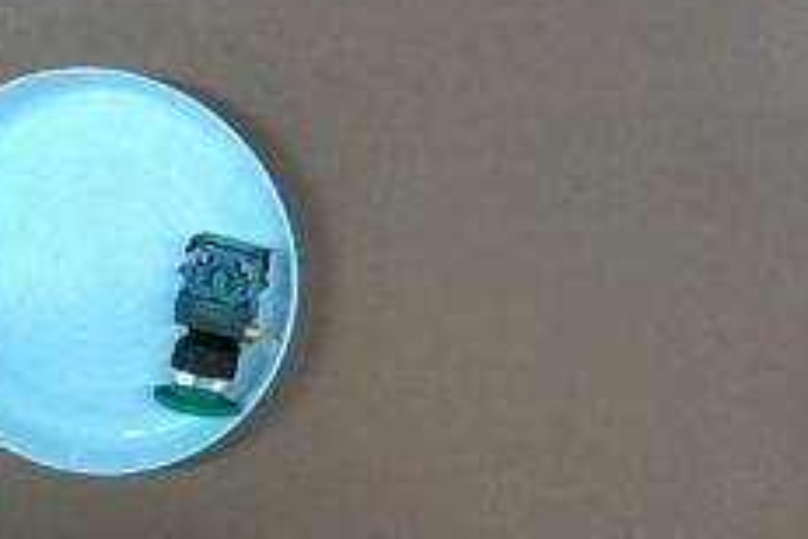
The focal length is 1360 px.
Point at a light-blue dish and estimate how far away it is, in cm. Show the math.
Location: (54, 201)
Endpoints: (94, 71), (94, 474)
Size in pixels = 474 - 71 = 403 px
Physical size ≈ 18.2 cm
Depth = focal length · physical size / size in pixels = 1360 · 18.2 / 403 = 61.4 cm
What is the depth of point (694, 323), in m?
0.613
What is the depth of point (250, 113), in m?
0.605
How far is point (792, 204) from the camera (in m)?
0.602
